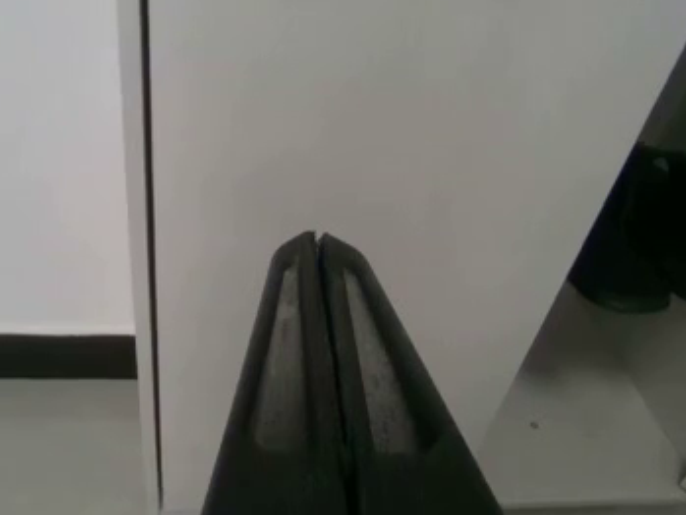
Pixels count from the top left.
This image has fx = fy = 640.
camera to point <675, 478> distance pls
The camera is 0.673 m from point <675, 478>.

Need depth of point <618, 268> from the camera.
It's about 0.520 m away.

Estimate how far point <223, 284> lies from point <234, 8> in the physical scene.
Estimated: 0.153 m.

